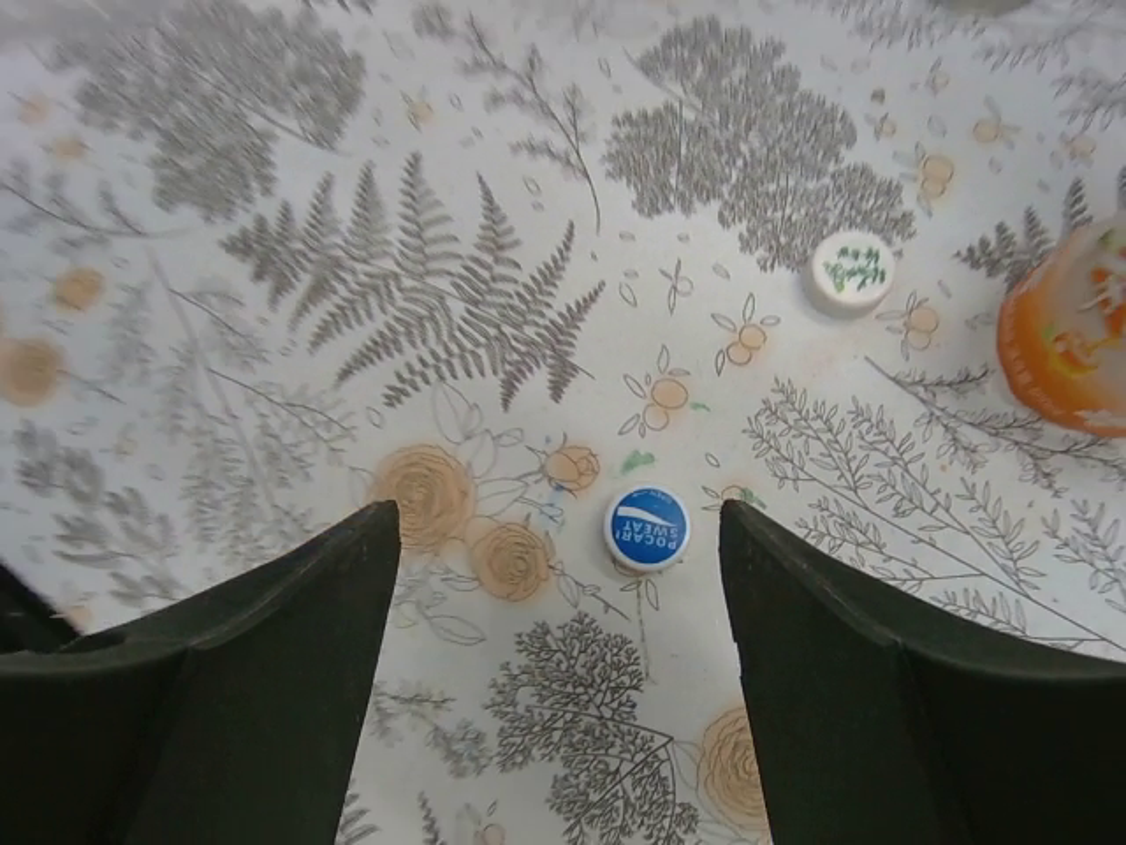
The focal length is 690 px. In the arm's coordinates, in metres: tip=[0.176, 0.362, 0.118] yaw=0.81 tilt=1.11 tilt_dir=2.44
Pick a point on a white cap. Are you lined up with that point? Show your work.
White cap: pixel (646, 527)
Spot straight below the gripper: (594, 549)
Error right in the image ≈ 0.019 m
Error up in the image ≈ 0.005 m
Image right, in the arm's axes = (cos(yaw), sin(yaw)) = (cos(0.81), sin(0.81)) = (0.689, 0.724)
Image up, in the arm's axes = (-sin(yaw), cos(yaw)) = (-0.724, 0.689)
Move = error right · image right + error up · image up = 0.019 · (0.689, 0.724) + 0.005 · (-0.724, 0.689) = (0.009, 0.017) m
New position = tip + move = (0.176, 0.362) + (0.009, 0.017) = (0.185, 0.379) m
Length of the move = √(0.009² + 0.017²) = 0.019 m
Lined up (within 0.02 m)? 0.019 < 0.02, so yes
